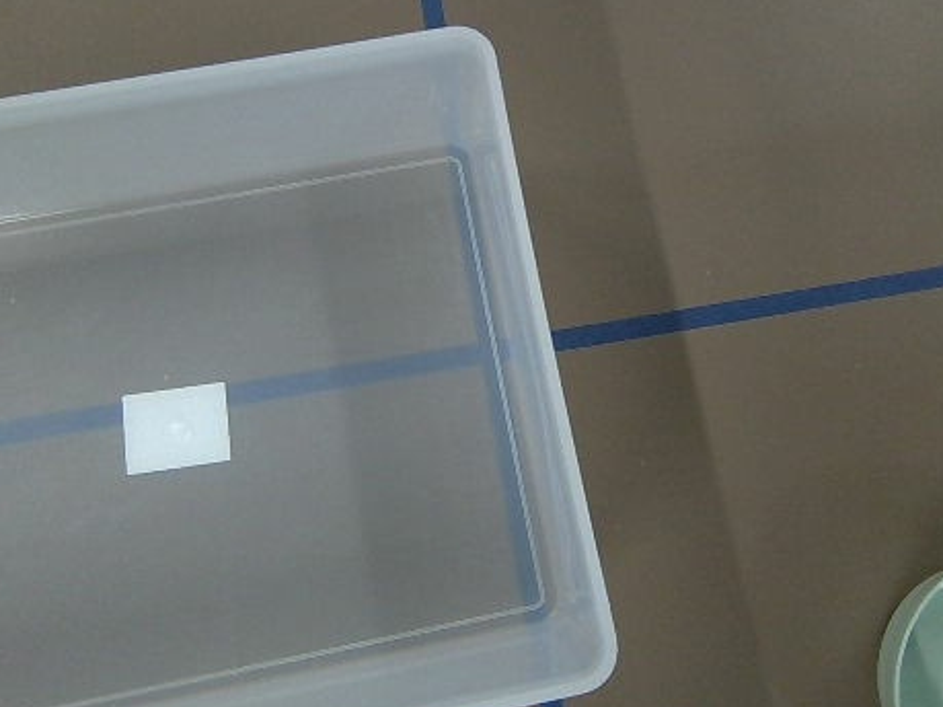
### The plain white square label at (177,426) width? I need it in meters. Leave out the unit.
0.044

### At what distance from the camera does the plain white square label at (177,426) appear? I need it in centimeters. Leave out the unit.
42.1

